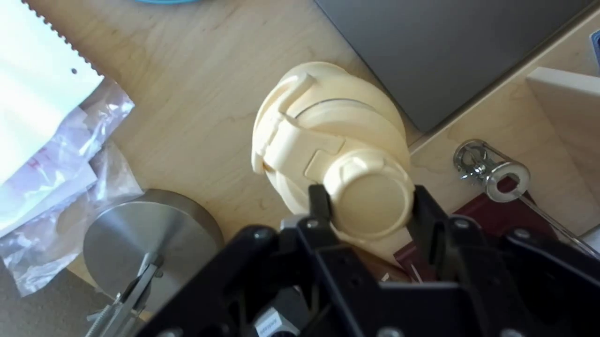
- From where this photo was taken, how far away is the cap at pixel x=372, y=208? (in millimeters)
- 159 mm
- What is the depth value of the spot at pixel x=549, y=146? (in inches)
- 16 in
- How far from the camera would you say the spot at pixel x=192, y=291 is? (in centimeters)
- 9 cm
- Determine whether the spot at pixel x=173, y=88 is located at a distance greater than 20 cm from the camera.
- Yep
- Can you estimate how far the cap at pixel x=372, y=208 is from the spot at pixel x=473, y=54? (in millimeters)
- 296 mm
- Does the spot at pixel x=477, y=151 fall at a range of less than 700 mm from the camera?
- Yep
